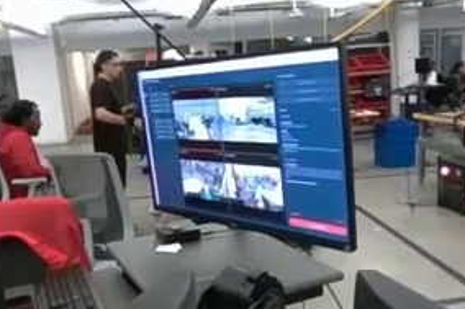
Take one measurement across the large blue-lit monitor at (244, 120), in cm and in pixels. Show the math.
True size ~ 41.3 cm
Edge pixels: (240, 56), (253, 229)
Size in pixels = sqrt((253 - 240)**2 + (229 - 56)**2) = 173 px
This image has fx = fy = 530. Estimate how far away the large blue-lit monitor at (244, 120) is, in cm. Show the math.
Depth = focal length * true size / size in pixels = 530 * 41.3 / 173 = 126.5 cm
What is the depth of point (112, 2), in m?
5.548
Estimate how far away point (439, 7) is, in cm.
576.9
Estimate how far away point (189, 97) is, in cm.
137.1
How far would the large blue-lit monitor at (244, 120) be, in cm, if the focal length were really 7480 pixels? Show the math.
Depth = focal length * true size / size in pixels = 7480 * 41.3 / 173 = 1785.7 cm
